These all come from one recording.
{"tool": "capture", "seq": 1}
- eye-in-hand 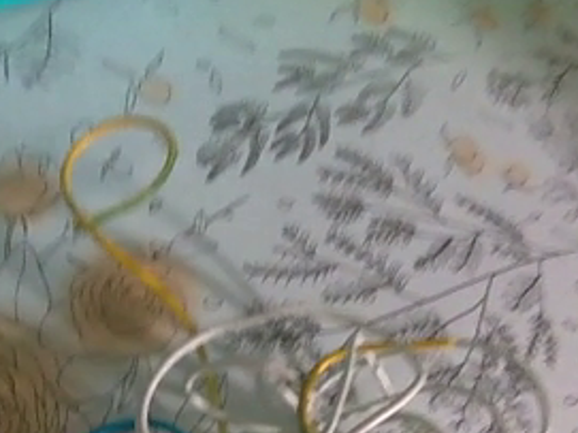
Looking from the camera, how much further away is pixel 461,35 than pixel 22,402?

0.109 m

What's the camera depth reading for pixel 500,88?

0.288 m

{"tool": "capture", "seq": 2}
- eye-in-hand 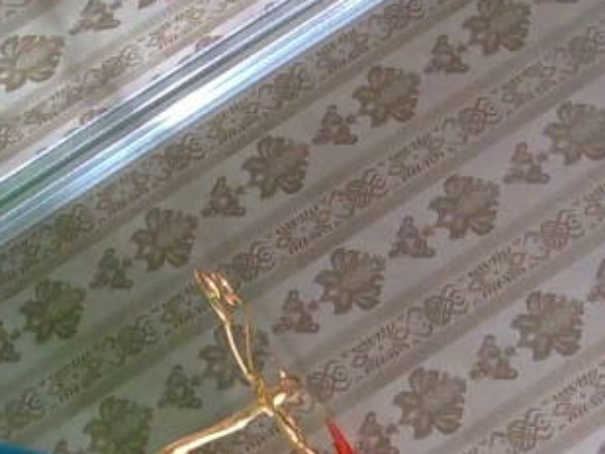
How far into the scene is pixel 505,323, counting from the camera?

0.711 m

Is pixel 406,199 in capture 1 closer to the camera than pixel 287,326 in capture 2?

Yes

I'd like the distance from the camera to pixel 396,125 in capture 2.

0.779 m

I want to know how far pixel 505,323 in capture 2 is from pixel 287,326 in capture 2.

0.212 m

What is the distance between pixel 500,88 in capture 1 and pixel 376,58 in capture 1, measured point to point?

0.048 m

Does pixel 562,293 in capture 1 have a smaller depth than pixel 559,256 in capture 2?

Yes

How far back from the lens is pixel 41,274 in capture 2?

0.798 m

